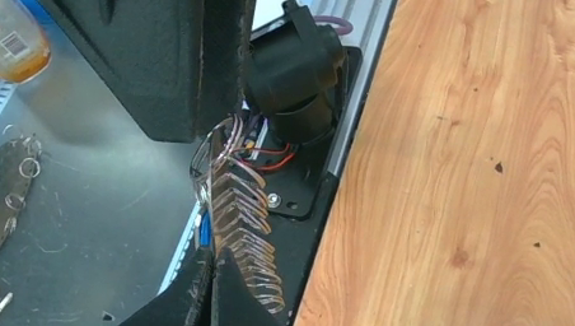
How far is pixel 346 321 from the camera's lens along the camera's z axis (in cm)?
44.6

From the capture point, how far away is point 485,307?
42.8cm

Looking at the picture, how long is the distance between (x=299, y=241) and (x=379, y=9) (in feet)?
0.92

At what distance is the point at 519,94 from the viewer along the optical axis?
516mm

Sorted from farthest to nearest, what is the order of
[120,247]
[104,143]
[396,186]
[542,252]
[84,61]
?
[84,61]
[104,143]
[120,247]
[396,186]
[542,252]

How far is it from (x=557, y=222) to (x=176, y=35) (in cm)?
40.6

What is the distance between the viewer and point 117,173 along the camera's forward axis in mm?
586

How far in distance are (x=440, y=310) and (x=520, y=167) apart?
0.467 feet

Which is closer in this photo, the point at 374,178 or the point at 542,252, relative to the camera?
the point at 542,252

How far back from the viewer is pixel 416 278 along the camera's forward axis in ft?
1.48

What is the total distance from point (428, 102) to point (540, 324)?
0.725 ft

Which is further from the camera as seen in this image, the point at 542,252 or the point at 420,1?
the point at 420,1

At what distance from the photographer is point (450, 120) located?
0.52 m

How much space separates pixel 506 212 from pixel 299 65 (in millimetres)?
208

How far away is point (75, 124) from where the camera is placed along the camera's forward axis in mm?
645

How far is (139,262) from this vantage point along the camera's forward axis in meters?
0.52

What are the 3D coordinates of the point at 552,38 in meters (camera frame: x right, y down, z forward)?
(0.246, -0.115, 0.539)

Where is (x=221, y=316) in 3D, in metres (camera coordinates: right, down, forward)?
(-0.011, 0.026, 0.091)

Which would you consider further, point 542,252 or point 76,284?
point 76,284

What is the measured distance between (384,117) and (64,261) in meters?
0.35

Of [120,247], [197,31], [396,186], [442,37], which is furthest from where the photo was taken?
[442,37]

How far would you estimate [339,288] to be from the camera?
18.21 inches

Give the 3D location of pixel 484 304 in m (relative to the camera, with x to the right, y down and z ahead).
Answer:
(0.149, 0.109, 0.429)
